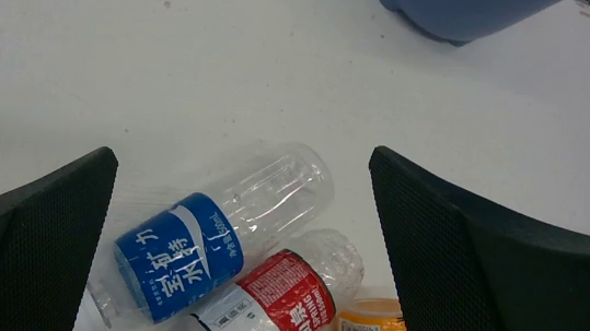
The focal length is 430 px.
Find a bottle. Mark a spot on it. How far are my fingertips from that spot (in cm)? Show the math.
Where the fingertips would meet: pixel (237, 177), depth: about 14.8 cm
Bottle: pixel (192, 248), depth: about 27.0 cm
Ahead = object depth - fingertip depth = 27.0 - 14.8 = 12.2 cm
Right of the fingertips: about -3.5 cm
Down from the fingertips: about 6.5 cm
Distance = sqrt(ahead^2 + right^2 + down^2) = sqrt(12.2^2 + (-3.5)^2 + 6.5^2) = 14.3 cm
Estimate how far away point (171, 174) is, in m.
0.343
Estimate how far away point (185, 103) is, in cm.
37.2
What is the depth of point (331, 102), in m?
0.440
